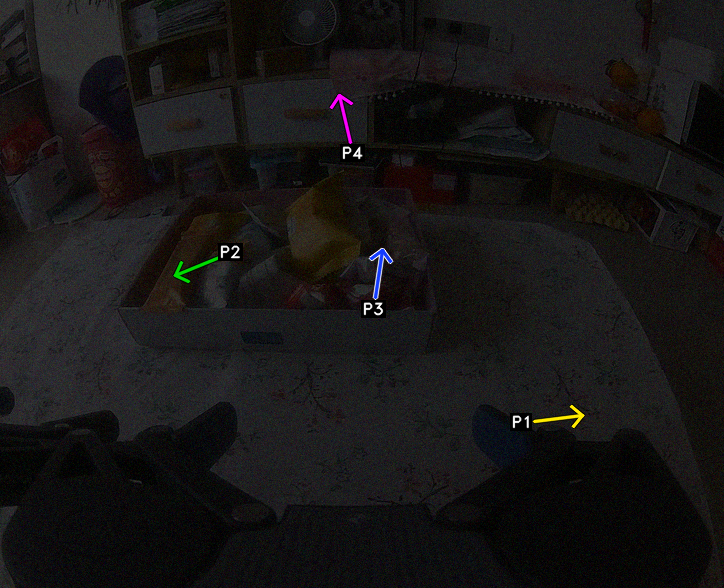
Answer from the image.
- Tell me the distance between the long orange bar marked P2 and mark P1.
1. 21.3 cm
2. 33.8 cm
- 2
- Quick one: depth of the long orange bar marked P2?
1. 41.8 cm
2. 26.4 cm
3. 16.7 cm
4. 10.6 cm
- 2
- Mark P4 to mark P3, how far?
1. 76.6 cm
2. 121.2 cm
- 1
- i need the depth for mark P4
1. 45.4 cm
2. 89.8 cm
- 2
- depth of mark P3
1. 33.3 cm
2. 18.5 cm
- 1
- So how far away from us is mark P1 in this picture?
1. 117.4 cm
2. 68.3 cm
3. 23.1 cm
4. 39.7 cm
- 3
